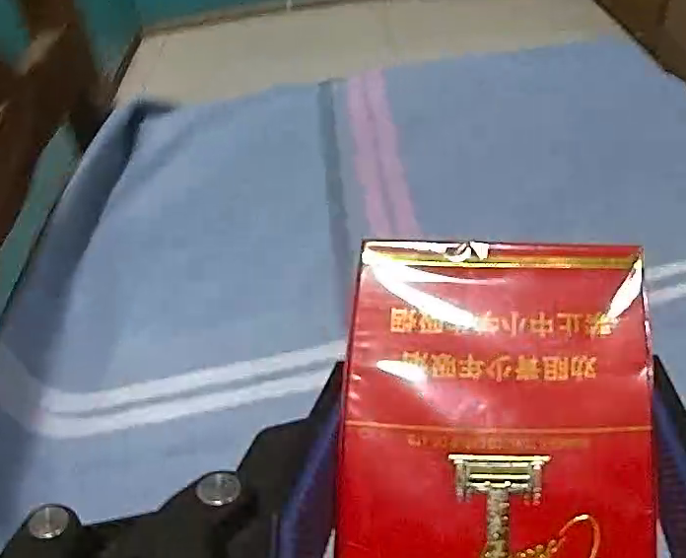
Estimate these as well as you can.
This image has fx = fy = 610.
[request] Locate a blue striped cloth with one point.
[reply] (203, 257)
[request] Find the red cigarette pack and give the pixel.
[reply] (498, 465)
[request] Tell me: the spot at pixel (355, 417) or the spot at pixel (199, 553), which is nearer the camera?
[reply] The spot at pixel (199, 553)
[request] Need the closer of the spot at pixel (400, 189) and the spot at pixel (52, 541) to the camera.
[reply] The spot at pixel (52, 541)
